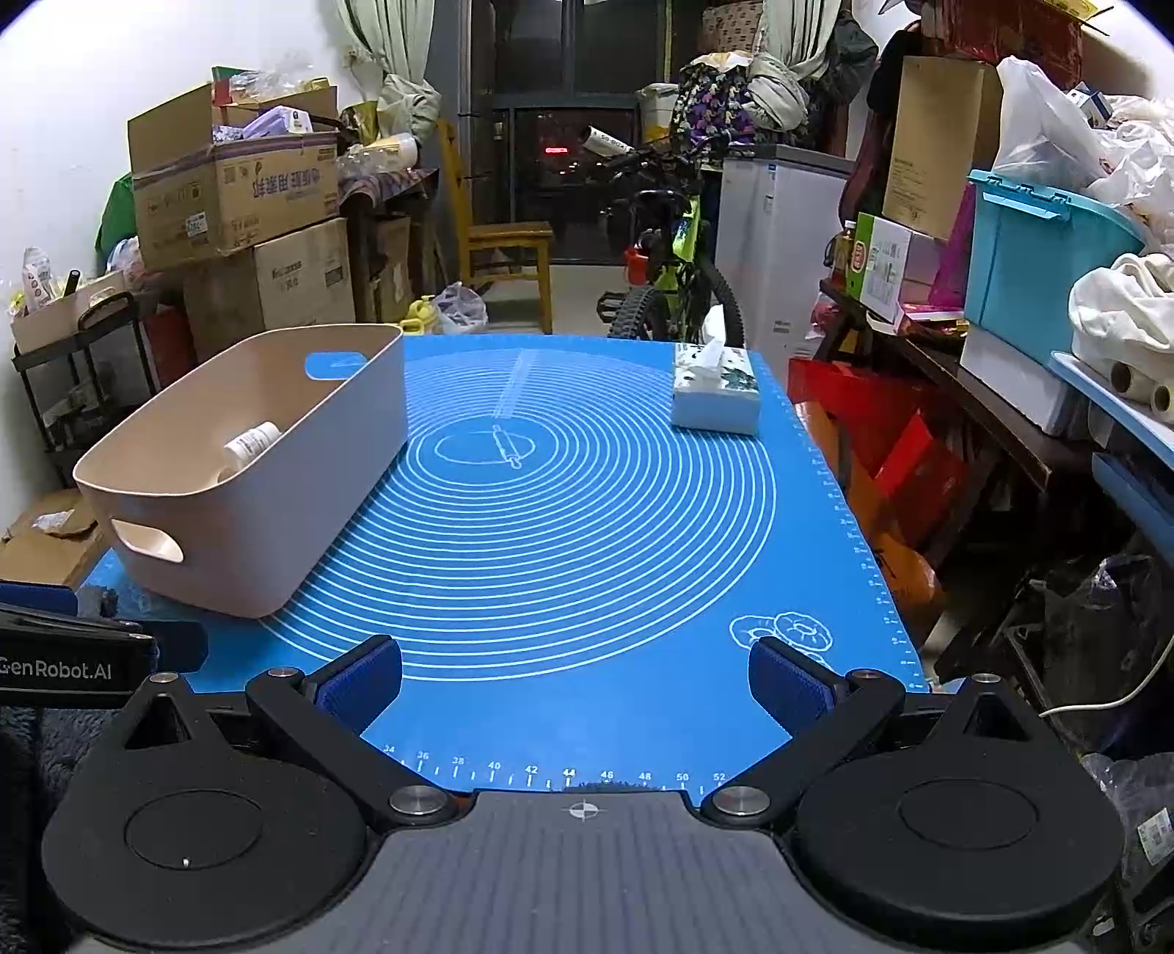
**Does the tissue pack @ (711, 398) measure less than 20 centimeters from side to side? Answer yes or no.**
yes

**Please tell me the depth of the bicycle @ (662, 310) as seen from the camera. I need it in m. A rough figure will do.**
It's about 0.99 meters away.

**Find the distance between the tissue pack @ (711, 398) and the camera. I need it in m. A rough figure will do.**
The depth is 0.53 meters.

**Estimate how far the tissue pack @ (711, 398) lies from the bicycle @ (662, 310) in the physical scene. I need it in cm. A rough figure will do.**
Estimated: 54 centimeters.

